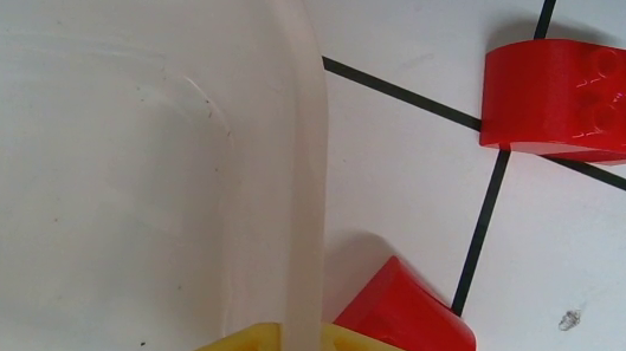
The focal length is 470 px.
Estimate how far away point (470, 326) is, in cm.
14.4
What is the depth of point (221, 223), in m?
0.137
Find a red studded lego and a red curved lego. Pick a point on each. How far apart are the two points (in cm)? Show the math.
Red studded lego: at (578, 102), depth ≈ 13.5 cm
Red curved lego: at (406, 314), depth ≈ 12.6 cm
Gap in the image plane ≈ 7.9 cm
Depth gap = 13.5 - 12.6 = 0.9 cm
Distance = sqrt(gap in the image plane^2 + depth gap^2) = sqrt(7.9^2 + 0.9^2) = 8.0 cm
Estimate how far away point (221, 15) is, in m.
0.135
